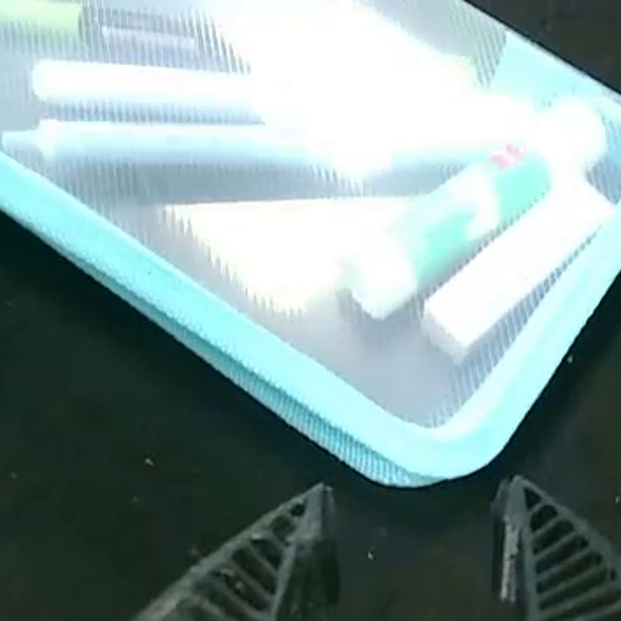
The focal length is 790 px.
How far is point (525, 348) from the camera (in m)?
0.210
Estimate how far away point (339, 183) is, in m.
0.238
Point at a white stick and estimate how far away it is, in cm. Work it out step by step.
Position in the image: (518, 265)
Edge pixels: (495, 240), (537, 287)
Size in the image = √((537 − 495)² + (287 − 240)²) = 63 px
Actual size ≈ 1.9 cm
Distance from the camera = focal length × actual size / size in the image = 790 × 1.9 / 63 = 23.8 cm
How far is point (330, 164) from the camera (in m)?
0.240
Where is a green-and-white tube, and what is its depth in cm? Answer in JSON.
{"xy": [455, 221], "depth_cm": 23.3}
